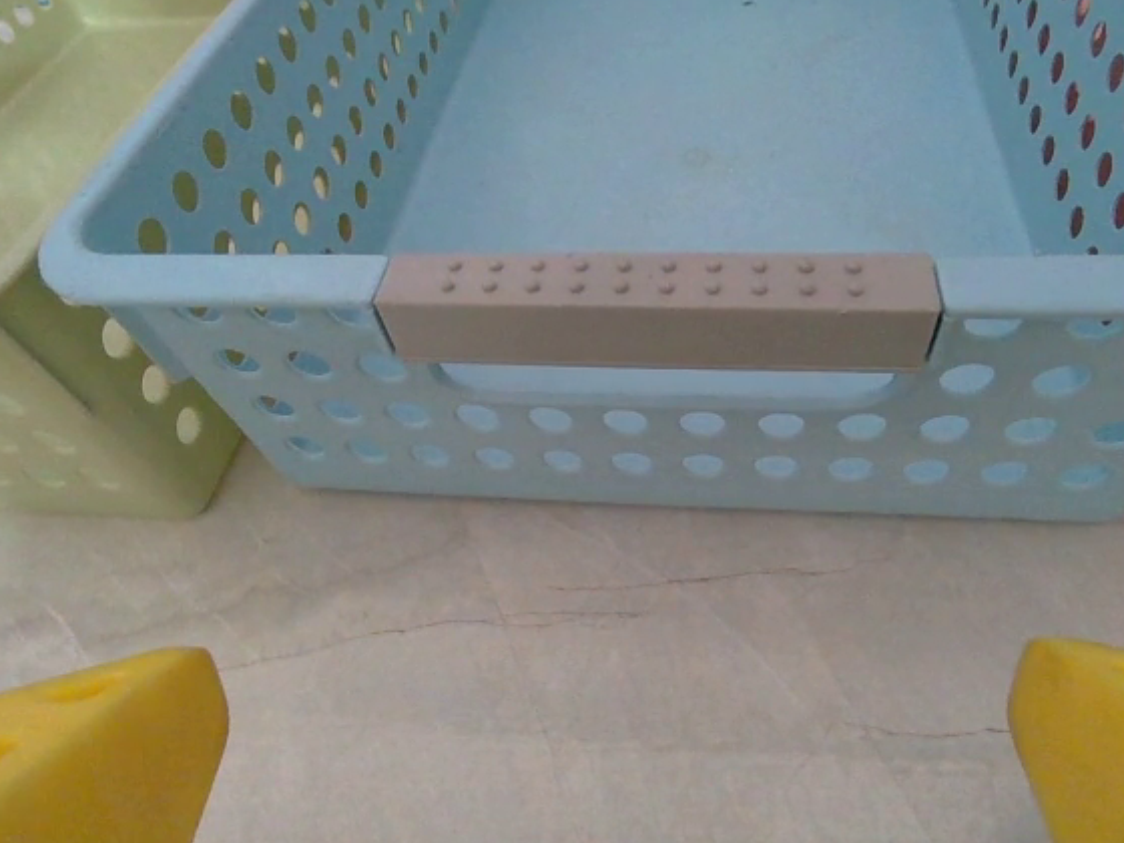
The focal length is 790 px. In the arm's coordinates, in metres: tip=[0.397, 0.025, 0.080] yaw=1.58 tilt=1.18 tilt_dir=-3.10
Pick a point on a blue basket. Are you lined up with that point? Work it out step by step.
Blue basket: pixel (655, 284)
Going straight down, the gripper lands at: (651, 821)
Offset right in the image ≈ 0.009 m
Offset up in the image ≈ 0.055 m
Image right, in the arm's axes = (cos(yaw), sin(yaw)) = (cos(1.58), sin(1.58)) = (-0.009, 1.000)
Image up, in the arm's axes = (-sin(yaw), cos(yaw)) = (-1.000, -0.009)
Move = offset right × image right + offset up × image up = 0.009 × (-0.009, 1.000) + 0.055 × (-1.000, -0.009) = (-0.055, 0.009) m
Target = tip + move = (0.397, 0.025) + (-0.055, 0.009) = (0.342, 0.034) m
Length of the move = √((-0.055)² + 0.009²) = 0.056 m
Lined up (within 0.02 m)? 0.056 ≥ 0.02, so no
